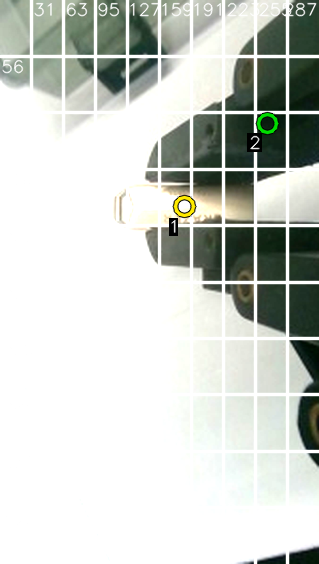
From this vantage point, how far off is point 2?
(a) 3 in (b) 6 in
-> a
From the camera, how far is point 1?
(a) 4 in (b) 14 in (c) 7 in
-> a
